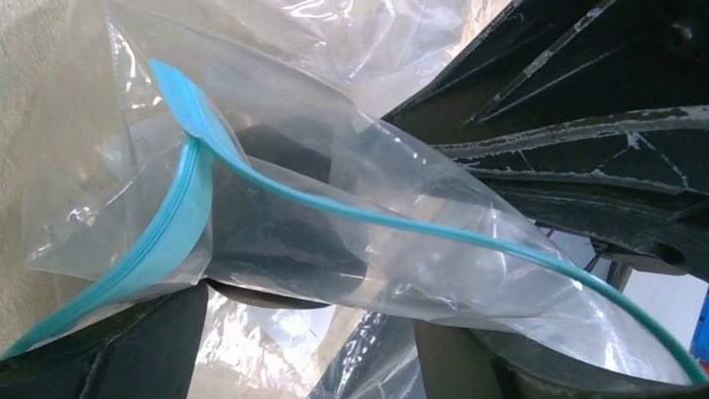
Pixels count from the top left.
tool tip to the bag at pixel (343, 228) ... 6.7 centimetres
